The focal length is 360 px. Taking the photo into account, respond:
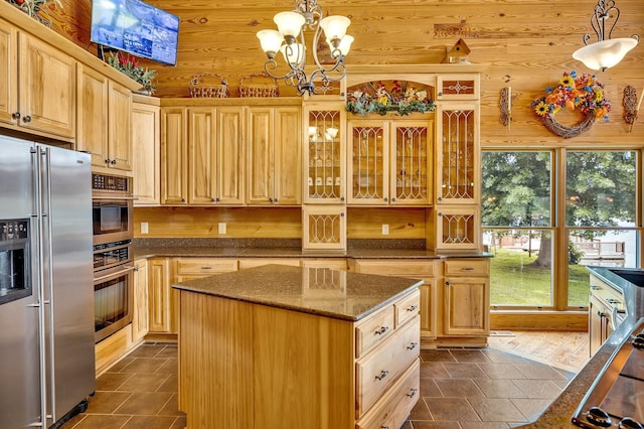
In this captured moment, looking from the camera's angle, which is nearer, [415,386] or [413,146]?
[415,386]

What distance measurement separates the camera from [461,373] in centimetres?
300

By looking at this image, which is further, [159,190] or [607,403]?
[159,190]

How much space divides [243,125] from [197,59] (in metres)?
1.10

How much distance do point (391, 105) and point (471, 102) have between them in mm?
805

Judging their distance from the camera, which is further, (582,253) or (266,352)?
(582,253)

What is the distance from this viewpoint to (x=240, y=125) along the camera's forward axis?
3.84 meters

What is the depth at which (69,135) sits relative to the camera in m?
2.55

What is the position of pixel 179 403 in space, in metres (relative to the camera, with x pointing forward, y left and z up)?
(2.02, 0.79, -1.05)

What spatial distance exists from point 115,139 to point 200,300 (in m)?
1.93

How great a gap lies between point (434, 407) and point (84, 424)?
227cm

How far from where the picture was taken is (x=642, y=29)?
159 inches

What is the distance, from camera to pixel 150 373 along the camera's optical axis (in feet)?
9.71

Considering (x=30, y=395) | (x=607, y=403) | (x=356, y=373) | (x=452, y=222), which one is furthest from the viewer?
(x=452, y=222)

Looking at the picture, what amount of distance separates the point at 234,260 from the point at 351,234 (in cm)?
136

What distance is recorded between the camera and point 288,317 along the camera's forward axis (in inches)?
66.2

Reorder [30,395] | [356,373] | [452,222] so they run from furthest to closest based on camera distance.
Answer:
[452,222]
[30,395]
[356,373]

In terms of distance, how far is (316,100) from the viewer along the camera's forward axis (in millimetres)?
3744

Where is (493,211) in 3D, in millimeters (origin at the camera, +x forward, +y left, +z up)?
(4164, -1971, 29)

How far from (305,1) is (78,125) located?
1839mm

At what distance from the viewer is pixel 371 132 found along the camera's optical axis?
151 inches

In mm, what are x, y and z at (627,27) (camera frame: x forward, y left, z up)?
(4031, -3397, 2076)

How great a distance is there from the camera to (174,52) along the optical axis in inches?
158
